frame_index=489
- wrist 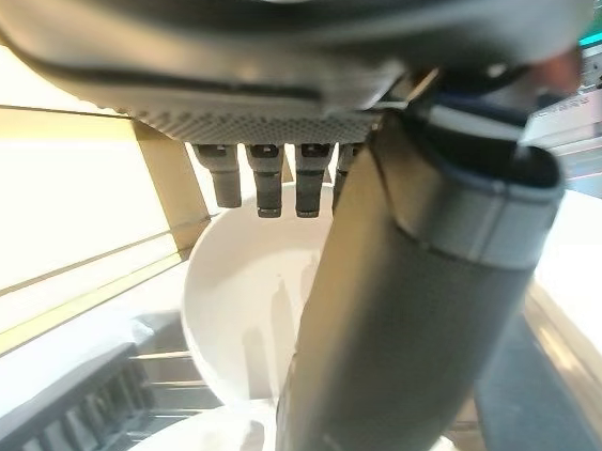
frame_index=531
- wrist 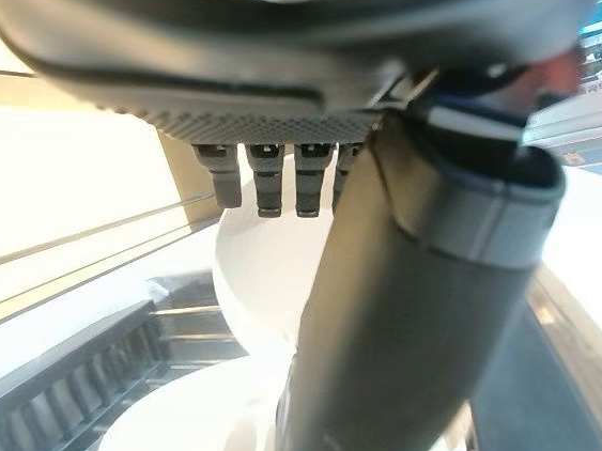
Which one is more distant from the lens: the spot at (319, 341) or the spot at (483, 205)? the spot at (319, 341)
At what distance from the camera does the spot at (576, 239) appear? 0.208 m
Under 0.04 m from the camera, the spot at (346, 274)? no
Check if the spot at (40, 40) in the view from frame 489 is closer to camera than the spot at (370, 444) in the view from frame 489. yes
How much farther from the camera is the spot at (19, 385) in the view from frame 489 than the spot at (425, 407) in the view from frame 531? 0.224 m
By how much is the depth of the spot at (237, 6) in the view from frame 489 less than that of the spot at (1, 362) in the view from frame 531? 0.237 m
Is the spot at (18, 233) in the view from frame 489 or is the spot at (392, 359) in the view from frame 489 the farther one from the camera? the spot at (18, 233) in the view from frame 489
